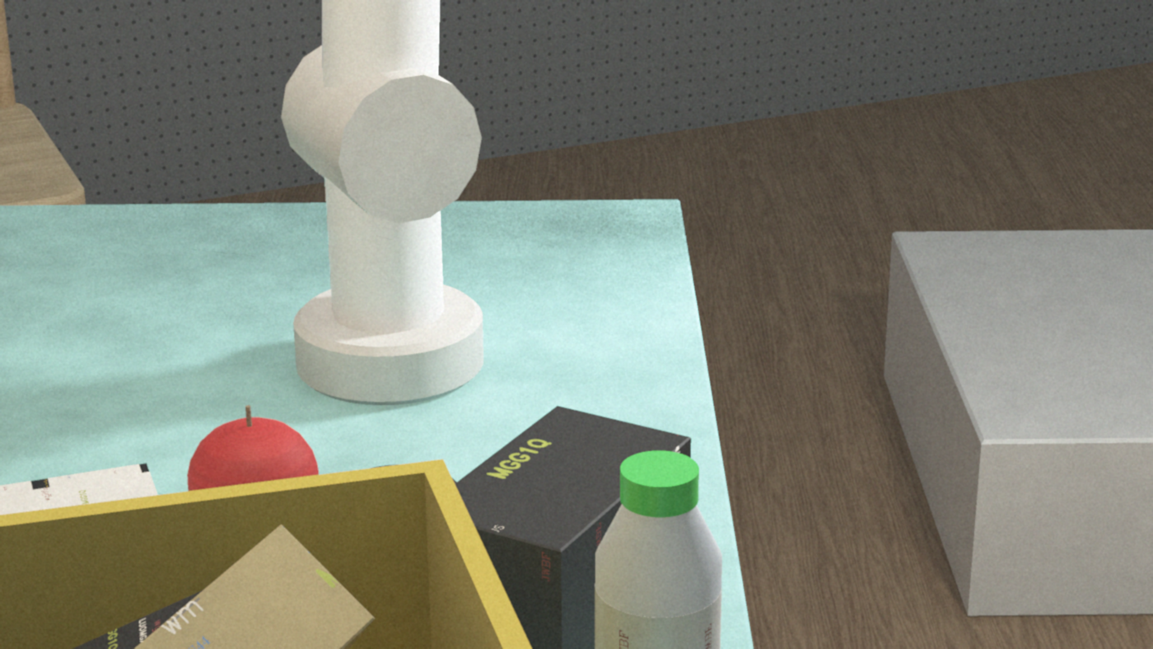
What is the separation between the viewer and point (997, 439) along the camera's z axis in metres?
2.329

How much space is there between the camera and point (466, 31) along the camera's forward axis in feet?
12.622

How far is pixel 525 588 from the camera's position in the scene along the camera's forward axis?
854 mm

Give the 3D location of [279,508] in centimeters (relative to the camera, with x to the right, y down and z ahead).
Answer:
(-11.3, 7.0, 78.9)

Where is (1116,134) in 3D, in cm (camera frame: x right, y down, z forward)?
(105.8, -37.2, 407.2)

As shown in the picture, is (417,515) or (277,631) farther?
(417,515)

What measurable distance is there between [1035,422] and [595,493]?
1.572 metres

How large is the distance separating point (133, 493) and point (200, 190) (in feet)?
9.069

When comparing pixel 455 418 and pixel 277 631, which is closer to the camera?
pixel 277 631

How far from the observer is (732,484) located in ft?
8.945

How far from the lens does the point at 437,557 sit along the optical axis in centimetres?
79.1

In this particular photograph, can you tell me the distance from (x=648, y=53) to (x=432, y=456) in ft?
9.876

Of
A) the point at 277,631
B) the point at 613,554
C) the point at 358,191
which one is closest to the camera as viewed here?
the point at 277,631

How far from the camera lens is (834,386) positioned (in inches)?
118.29

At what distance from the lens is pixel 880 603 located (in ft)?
8.032

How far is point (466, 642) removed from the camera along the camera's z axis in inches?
29.50

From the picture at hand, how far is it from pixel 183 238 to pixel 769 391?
171.2 centimetres

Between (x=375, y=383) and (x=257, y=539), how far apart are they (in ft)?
1.107

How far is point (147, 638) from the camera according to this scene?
2.218 ft

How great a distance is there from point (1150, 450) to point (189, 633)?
182.1 centimetres

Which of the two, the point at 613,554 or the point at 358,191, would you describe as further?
the point at 358,191

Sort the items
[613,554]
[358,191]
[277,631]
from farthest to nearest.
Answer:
[358,191] → [613,554] → [277,631]

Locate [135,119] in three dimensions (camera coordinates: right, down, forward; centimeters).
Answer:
(-77.5, -36.0, 365.0)
